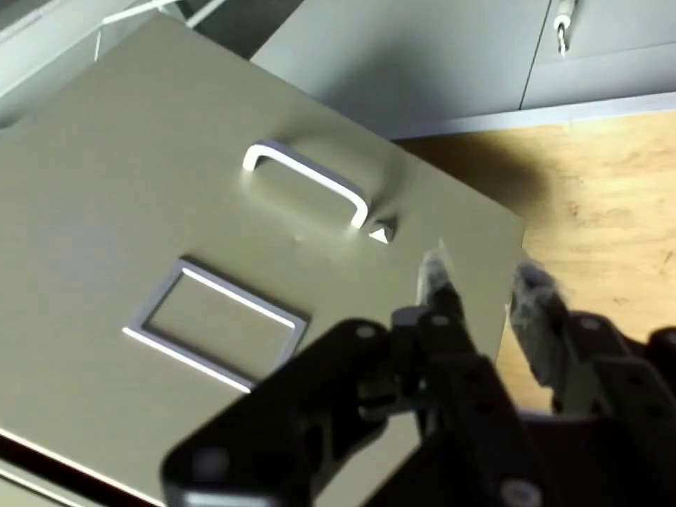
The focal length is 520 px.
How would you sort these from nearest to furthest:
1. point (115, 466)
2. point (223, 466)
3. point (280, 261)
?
point (223, 466) → point (115, 466) → point (280, 261)

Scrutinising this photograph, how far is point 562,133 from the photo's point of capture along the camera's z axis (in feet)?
1.91

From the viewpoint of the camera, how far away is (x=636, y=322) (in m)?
0.75

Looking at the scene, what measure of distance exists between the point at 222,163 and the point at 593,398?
13.22 inches

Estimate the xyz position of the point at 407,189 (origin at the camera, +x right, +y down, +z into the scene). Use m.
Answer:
(0.058, -0.054, 0.430)

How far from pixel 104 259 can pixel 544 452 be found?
319 mm

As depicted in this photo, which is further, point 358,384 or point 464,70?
point 464,70

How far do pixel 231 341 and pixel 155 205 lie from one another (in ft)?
0.36

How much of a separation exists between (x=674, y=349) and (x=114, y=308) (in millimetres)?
308

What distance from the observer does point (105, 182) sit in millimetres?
364

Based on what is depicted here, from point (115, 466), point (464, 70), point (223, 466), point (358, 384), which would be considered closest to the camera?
point (223, 466)

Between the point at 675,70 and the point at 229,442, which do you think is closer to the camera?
the point at 229,442

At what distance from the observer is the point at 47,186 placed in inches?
13.83

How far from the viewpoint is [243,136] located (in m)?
0.41

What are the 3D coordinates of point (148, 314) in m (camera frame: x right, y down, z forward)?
(-0.119, 0.039, 0.337)

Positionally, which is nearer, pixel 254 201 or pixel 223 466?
pixel 223 466

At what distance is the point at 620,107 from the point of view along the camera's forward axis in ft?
1.80

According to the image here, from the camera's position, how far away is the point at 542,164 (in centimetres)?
62.2

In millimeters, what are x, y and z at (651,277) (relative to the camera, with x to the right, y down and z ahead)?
(428, 33, 675)

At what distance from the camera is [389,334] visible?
0.13 metres

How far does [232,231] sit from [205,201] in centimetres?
2.9

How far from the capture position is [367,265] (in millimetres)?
400

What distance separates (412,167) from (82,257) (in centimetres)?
25.6
